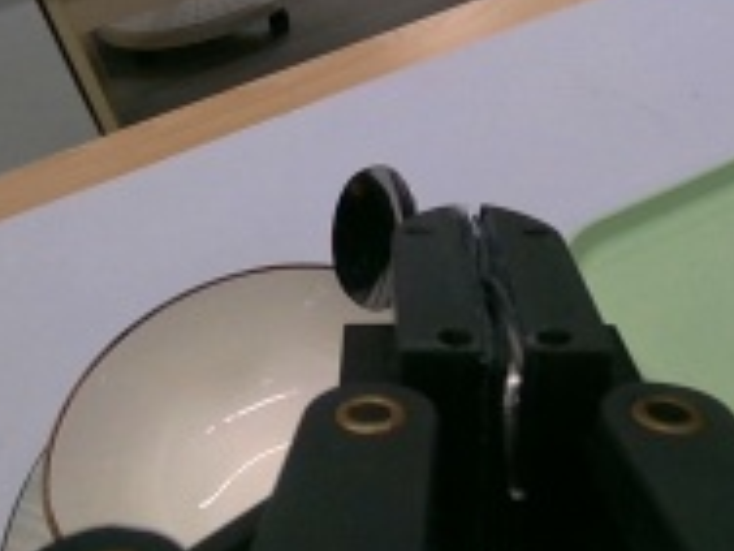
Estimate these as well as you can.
Report the depth value at the bowl at (201, 439).
(1) 0.60 m
(2) 0.27 m
(3) 0.12 m
2
Compute the depth of pixel (622, 13) in camera coordinates.
(1) 0.16 m
(2) 0.09 m
(3) 0.29 m
(4) 0.51 m
4
What's the distance to pixel (91, 64) from the camera position?
(1) 1.43 m
(2) 2.86 m
(3) 5.72 m
(4) 11.43 m
1
Report the depth value at pixel (638, 123).
(1) 0.42 m
(2) 1.17 m
(3) 0.70 m
(4) 0.25 m
1
